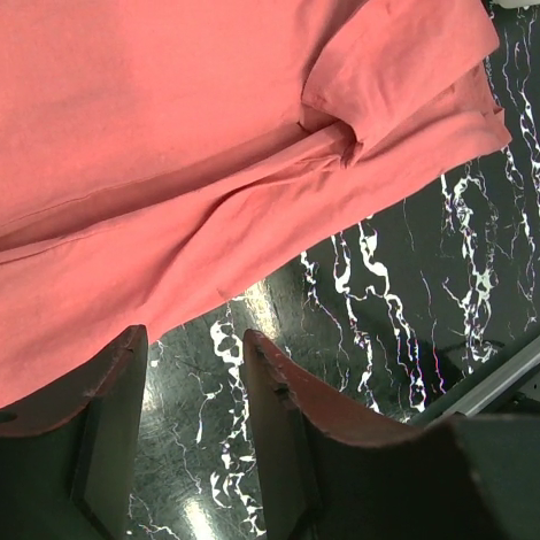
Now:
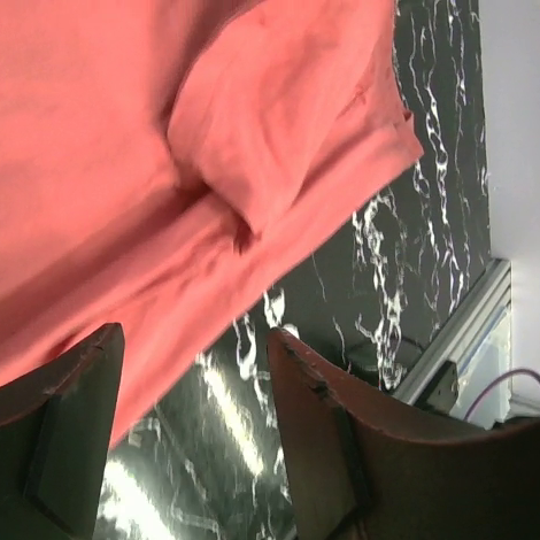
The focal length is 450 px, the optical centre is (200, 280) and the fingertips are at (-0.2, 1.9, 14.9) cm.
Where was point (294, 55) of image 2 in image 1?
[409, 37]
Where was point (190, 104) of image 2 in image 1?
[328, 56]
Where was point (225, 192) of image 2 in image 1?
[340, 113]
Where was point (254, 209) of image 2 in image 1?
[360, 125]
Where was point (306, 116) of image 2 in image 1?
[412, 79]
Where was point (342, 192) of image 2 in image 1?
[431, 154]
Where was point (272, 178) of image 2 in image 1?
[379, 110]
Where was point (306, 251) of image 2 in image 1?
[397, 197]
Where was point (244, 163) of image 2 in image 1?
[358, 95]
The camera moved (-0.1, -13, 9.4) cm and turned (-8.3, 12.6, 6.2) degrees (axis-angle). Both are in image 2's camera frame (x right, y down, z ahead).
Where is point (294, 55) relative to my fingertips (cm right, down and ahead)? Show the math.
Match in image 1: (409, 37)
Lens distortion: small
With the camera's turn undone = (409, 37) rotated by (8.3, -12.6, -6.2) degrees = (281, -51)
Parallax in y = -51 - 55 = -106 px
Pixels from centre = -51 - 280 = -331 px
Depth = (focal length * move down - pixels from centre * move ahead) / parallax = (450 * (-13) - (-331) * 9.4) / (-106) = (-5850 - (-3111.4)) / (-106) = -2738.6 / (-106) = 25.8 cm
Right of the camera = (x - centre x) * depth / focal length = (294 - 200) * 25.8 / 450 = 5.4 cm
Down from the camera = (y - centre y) * depth / focal length = (55 - 280) * 25.8 / 450 = -12.9 cm
From the fingertips = (right, down, depth) - fingertips = (5.4, -12.9, 25.8) - (-0.2, 1.9, 14.9) = (5.6, -14.8, 10.9) cm
Is that point where the fingertips would close? no
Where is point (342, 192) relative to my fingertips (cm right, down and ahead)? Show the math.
Match in image 1: (431, 154)
Lens distortion: small
With the camera's turn undone = (431, 154) rotated by (8.3, -12.6, -6.2) degrees = (308, 75)
Parallax in y = 75 - 192 = -117 px
Pixels from centre = 75 - 280 = -205 px
Depth = (focal length * move down - pixels from centre * move ahead) / parallax = (450 * (-13) - (-205) * 9.4) / (-117) = (-5850 - (-1927)) / (-117) = -3923 / (-117) = 33.5 cm
Right of the camera = (x - centre x) * depth / focal length = (342 - 200) * 33.5 / 450 = 10.6 cm
Down from the camera = (y - centre y) * depth / focal length = (192 - 280) * 33.5 / 450 = -6.6 cm
From the fingertips = (right, down, depth) - fingertips = (10.6, -6.6, 33.5) - (-0.2, 1.9, 14.9) = (10.8, -8.5, 18.6) cm
Is that point where the fingertips would close? no
